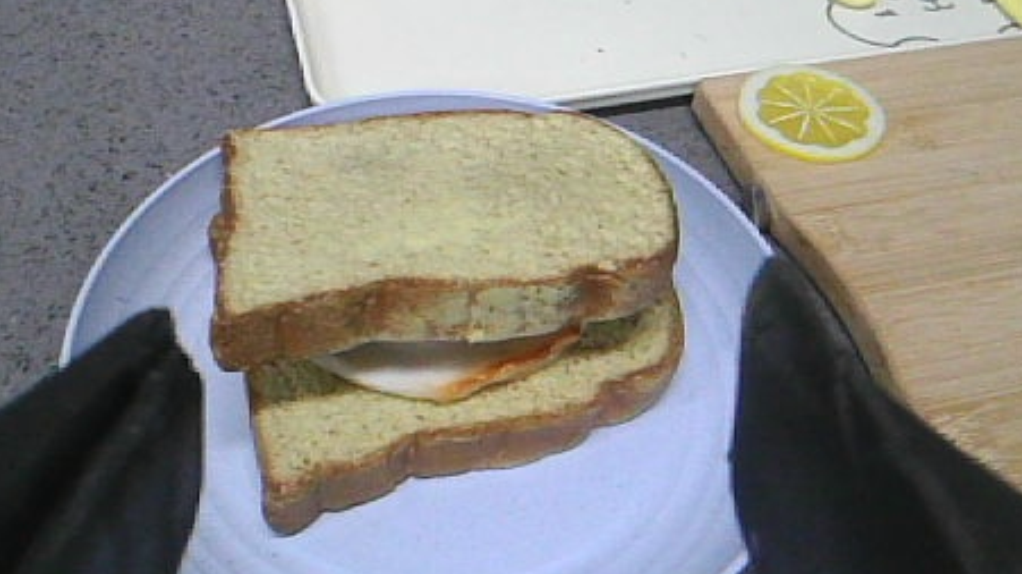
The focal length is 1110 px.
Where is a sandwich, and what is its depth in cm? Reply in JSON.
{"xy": [447, 293], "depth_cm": 30.1}
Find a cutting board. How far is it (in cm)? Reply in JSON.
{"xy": [1011, 259], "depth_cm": 38.9}
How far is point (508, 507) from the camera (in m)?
0.324
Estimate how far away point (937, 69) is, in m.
0.475
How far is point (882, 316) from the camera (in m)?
0.366
